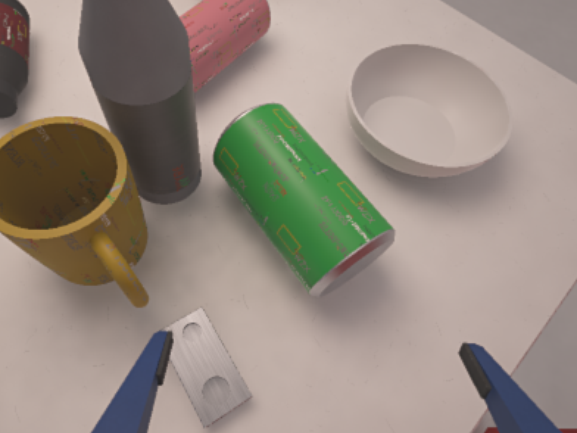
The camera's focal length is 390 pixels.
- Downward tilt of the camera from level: 61°
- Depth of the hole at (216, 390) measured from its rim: 5 mm
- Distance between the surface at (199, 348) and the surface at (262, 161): 122 mm
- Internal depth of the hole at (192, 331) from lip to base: 4 mm
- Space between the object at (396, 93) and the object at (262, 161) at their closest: 40 mm
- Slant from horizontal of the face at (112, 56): 67°
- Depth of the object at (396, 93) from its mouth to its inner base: 38 mm
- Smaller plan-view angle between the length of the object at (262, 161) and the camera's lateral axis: 54°
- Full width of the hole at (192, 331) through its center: 12 mm
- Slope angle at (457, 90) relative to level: 57°
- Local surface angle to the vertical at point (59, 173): 2°
